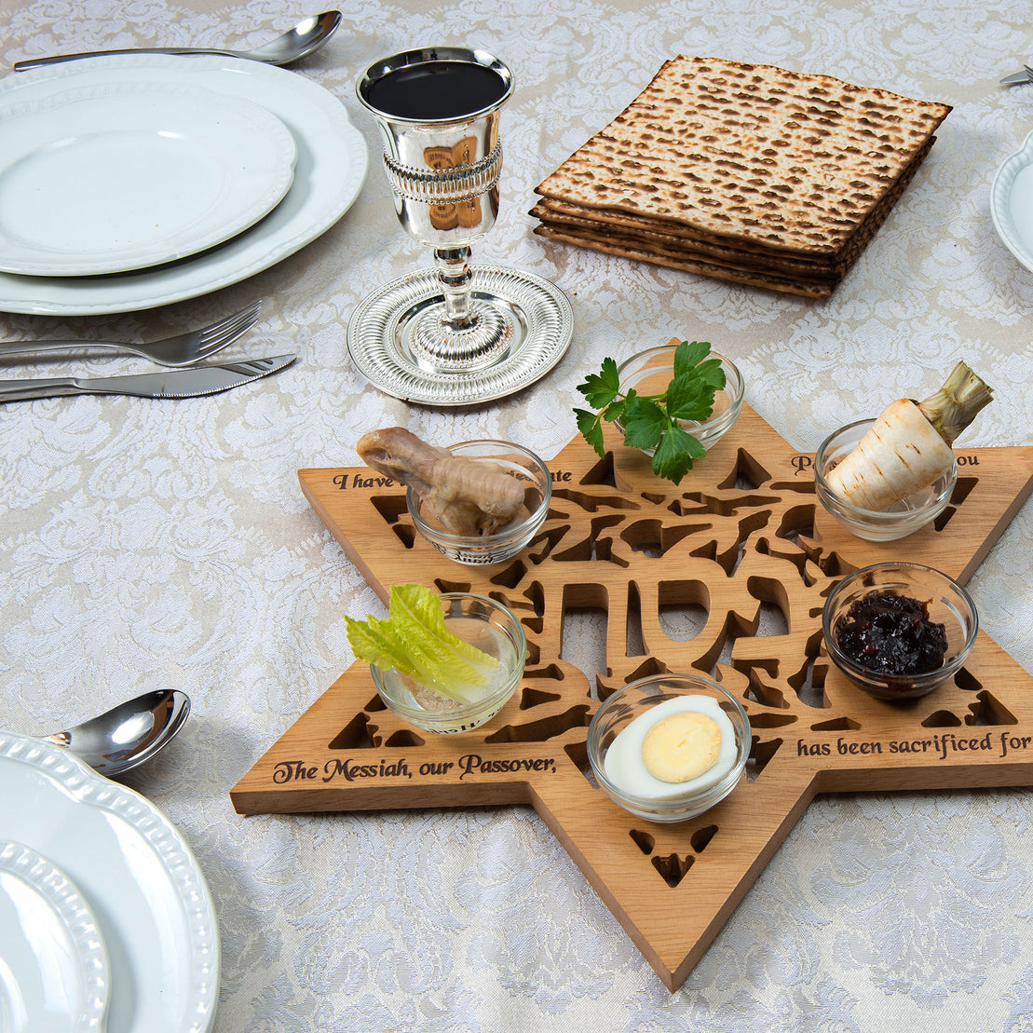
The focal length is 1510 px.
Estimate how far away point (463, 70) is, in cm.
75.5
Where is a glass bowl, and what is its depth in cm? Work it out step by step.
Pixel: (630, 746)
Endpoints: (586, 742), (750, 749)
Span in pixels = √((750 − 586)² + (749 − 742)²) = 164 px
Real span ≈ 6.9 cm
Depth = focal length × real span / span in pixels = 1510 × 6.9 / 164 = 63.5 cm
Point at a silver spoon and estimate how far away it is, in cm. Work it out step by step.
Pixel: (266, 51)
Endpoints: (14, 68), (334, 30)
Span in pixels = √((334 − 14)² + (68 − 30)²) = 322 px
Real span ≈ 21.9 cm
Depth = focal length × real span / span in pixels = 1510 × 21.9 / 322 = 102.7 cm
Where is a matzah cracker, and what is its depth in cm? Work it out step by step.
Pixel: (752, 154)
Endpoints: (537, 190), (929, 138)
Span in pixels = √((929 − 537)² + (190 − 138)²) = 395 px
Real span ≈ 23.4 cm
Depth = focal length × real span / span in pixels = 1510 × 23.4 / 395 = 89.5 cm
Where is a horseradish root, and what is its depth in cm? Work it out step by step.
Pixel: (909, 443)
Endpoints: (844, 498), (983, 381)
Span in pixels = √((983 − 844)² + (498 − 381)²) = 182 px
Real span ≈ 8.5 cm
Depth = focal length × real span / span in pixels = 1510 × 8.5 / 182 = 70.5 cm
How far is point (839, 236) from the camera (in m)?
0.84
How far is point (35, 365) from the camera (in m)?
0.83
